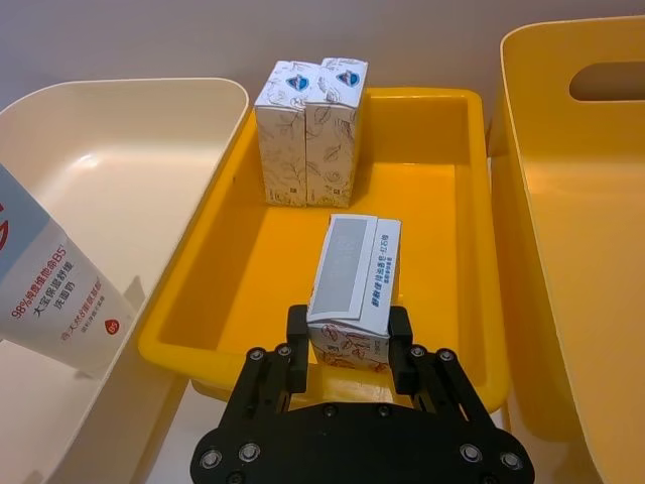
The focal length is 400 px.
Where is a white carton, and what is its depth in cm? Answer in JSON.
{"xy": [348, 313], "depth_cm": 16.1}
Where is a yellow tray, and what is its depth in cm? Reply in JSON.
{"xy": [245, 262], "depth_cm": 30.3}
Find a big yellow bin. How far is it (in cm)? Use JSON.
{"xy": [567, 153], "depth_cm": 32.6}
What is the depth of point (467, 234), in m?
0.257
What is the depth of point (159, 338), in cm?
20.2
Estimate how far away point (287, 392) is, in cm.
14.4
